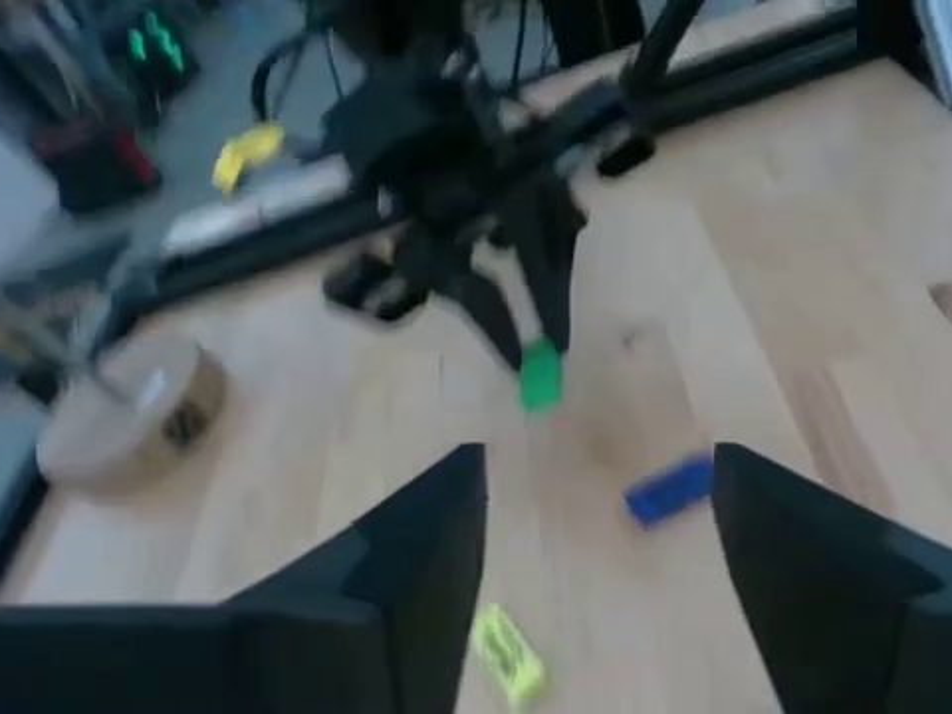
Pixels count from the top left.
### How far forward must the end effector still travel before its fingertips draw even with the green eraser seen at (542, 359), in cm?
17.8 cm

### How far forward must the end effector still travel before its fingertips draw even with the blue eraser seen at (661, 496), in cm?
17.9 cm

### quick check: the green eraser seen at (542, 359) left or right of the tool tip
Left

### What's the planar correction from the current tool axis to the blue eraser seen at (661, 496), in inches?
Right by 1.8 in, down by 4.5 in

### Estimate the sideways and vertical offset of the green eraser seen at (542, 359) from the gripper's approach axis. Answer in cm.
Left by 1.2 cm, down by 4.2 cm

